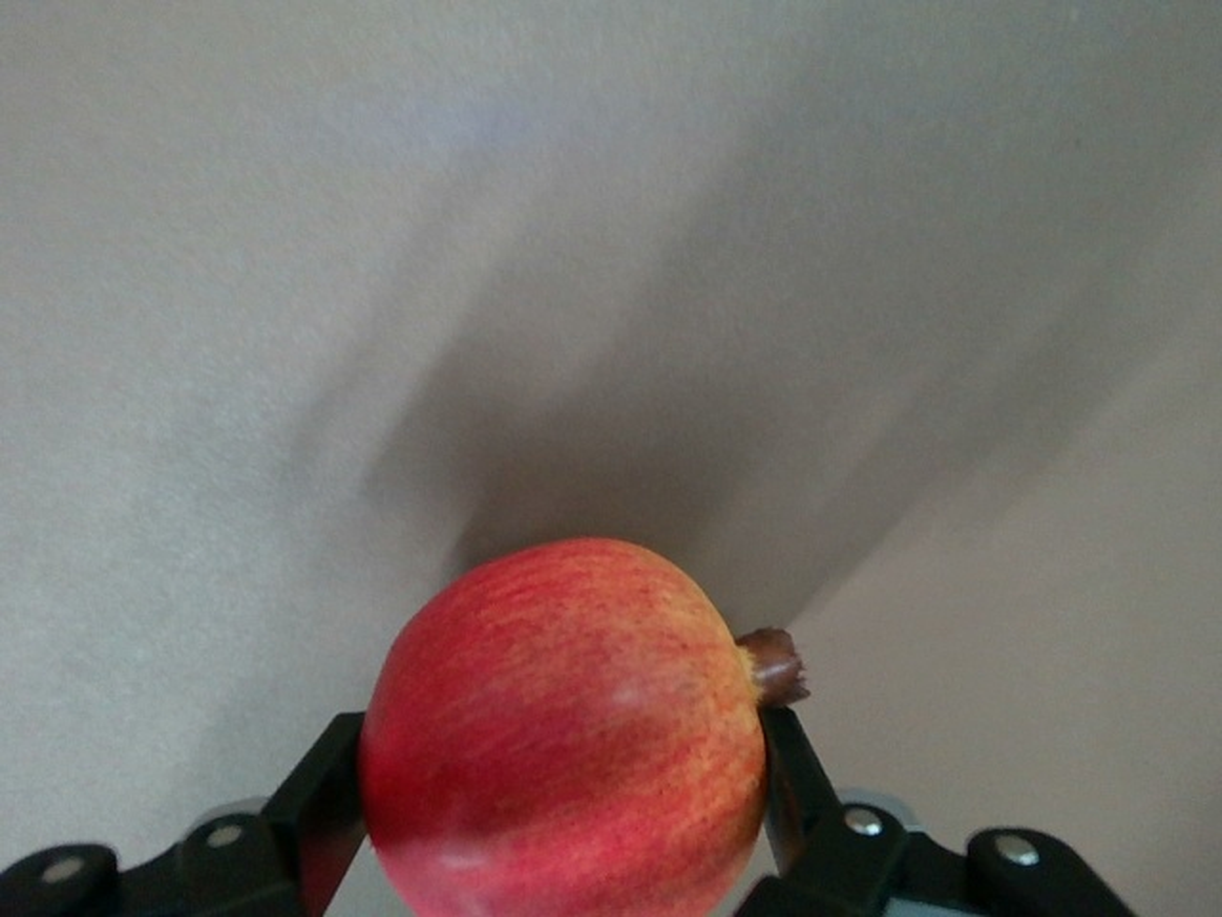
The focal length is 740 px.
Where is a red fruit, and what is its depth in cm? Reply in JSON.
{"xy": [562, 740], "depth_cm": 11.6}
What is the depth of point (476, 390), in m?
0.155
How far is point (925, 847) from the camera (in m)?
0.108
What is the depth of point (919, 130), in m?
0.149
